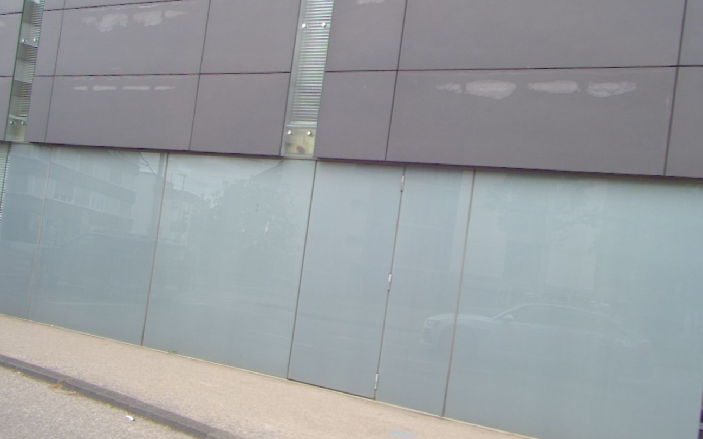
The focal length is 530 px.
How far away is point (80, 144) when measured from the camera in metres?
8.66

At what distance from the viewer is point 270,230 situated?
7185 millimetres

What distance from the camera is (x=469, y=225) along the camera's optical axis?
6.05 m

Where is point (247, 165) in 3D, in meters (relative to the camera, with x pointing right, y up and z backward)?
(-1.41, 0.69, -7.45)

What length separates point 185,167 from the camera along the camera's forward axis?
790cm

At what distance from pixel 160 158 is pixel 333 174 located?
2915mm

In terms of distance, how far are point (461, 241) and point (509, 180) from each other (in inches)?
33.0

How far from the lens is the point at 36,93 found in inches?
364

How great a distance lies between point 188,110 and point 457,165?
159 inches

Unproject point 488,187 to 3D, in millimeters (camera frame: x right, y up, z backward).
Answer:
(1548, 343, -6020)

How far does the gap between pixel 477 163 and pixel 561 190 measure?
0.95m

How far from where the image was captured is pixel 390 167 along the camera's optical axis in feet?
21.6

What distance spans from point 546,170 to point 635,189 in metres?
0.90

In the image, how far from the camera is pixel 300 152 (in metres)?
7.13

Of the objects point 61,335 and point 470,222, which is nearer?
point 470,222

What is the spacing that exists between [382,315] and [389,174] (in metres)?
1.65

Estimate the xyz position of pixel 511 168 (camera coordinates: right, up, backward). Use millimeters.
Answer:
(1741, 538, -5808)

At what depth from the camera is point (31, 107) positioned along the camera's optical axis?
30.4ft

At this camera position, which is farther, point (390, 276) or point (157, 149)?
point (157, 149)

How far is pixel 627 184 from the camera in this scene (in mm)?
5435
